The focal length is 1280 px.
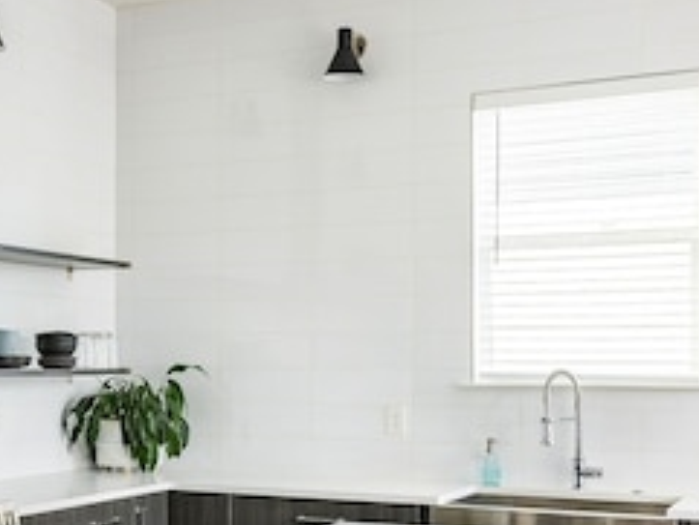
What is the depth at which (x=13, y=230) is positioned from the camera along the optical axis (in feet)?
16.9

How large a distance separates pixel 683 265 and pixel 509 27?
1.17 meters

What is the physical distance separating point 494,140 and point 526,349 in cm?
86

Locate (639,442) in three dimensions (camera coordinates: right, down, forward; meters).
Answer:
(1.09, 0.69, 5.04)

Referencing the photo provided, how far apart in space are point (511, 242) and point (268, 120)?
1.21 meters

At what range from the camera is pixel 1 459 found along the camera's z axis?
5006mm

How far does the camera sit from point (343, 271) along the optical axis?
18.1 ft

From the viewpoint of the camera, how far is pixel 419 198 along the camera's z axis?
17.8ft

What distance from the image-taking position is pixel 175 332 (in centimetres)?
579

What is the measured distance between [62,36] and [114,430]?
1.75 meters

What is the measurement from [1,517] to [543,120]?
271 centimetres

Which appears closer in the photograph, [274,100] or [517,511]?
[517,511]

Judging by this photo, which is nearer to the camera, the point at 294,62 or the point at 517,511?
the point at 517,511

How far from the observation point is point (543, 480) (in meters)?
5.13

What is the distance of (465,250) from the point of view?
5.34m

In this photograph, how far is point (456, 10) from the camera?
17.9 feet

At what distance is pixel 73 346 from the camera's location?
5.09 meters

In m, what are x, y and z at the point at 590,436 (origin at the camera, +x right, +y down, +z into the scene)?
(0.92, 0.68, 5.11)

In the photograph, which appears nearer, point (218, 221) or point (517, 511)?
point (517, 511)

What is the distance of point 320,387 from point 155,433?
0.74m

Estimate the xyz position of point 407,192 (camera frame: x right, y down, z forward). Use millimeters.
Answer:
(231, -286, 5462)
